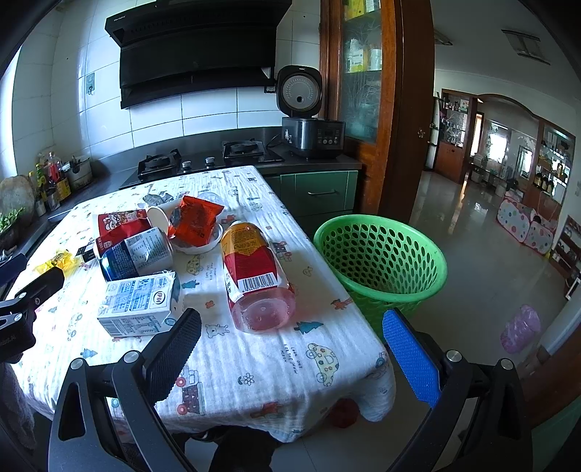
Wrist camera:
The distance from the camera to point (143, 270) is 26 centimeters.
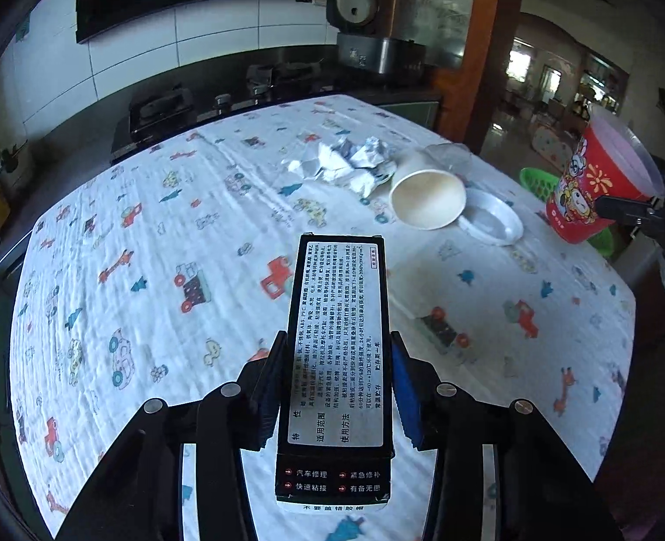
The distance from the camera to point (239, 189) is 30 centimeters.
